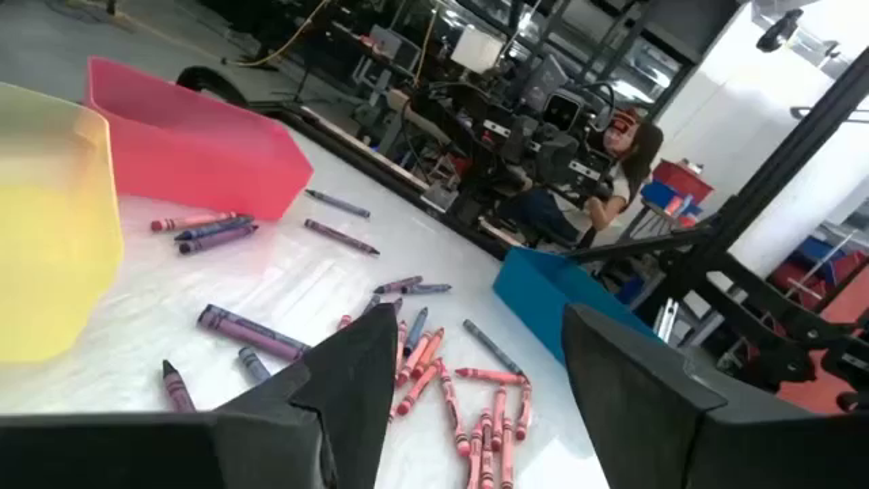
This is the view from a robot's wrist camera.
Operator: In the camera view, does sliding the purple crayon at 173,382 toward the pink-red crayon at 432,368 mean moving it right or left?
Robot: Right.
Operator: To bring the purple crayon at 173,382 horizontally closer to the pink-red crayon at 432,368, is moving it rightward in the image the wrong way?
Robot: No.
